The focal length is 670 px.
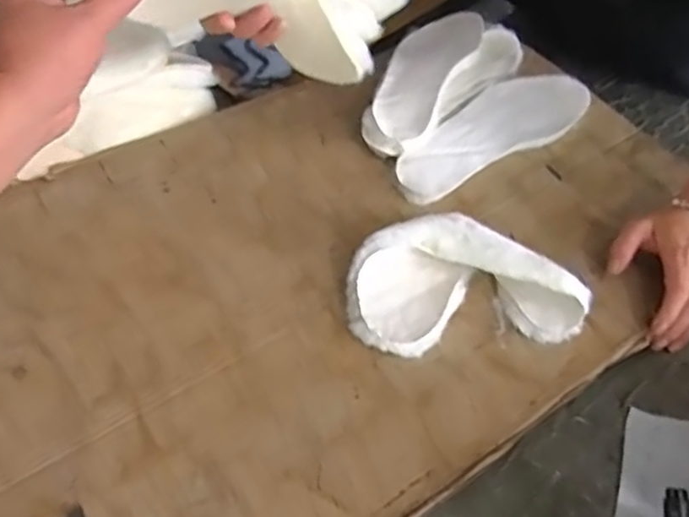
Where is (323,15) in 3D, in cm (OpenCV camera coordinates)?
(-1.7, -20.2, 55.8)

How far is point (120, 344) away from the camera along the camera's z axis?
0.58m

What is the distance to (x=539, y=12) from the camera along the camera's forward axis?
38.73 inches

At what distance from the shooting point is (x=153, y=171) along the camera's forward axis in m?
0.71

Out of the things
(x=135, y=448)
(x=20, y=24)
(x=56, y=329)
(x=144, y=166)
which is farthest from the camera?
(x=144, y=166)

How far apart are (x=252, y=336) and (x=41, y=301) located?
0.624ft

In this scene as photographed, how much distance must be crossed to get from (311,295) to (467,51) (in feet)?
1.26

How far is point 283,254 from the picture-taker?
64.8 centimetres

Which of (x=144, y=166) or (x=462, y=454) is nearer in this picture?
(x=462, y=454)

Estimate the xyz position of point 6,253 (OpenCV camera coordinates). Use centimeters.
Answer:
(-31.2, -0.4, 62.2)

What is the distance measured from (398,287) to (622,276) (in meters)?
0.22

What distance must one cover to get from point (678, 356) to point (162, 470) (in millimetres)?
476

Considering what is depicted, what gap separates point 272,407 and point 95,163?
338 millimetres

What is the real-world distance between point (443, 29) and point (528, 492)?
0.58 meters

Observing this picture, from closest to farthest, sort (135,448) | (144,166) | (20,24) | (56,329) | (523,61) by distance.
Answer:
(20,24) < (135,448) < (56,329) < (144,166) < (523,61)

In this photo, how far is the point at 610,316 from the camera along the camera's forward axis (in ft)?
2.03

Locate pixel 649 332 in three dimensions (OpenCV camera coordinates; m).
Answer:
(0.279, 0.068, 0.608)

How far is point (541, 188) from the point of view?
28.56 inches

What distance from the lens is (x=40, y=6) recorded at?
0.41 metres

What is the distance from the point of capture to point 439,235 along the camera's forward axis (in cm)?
59.3

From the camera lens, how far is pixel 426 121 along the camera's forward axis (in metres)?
0.72

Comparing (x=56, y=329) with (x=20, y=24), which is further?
(x=56, y=329)

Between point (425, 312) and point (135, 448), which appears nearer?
point (135, 448)
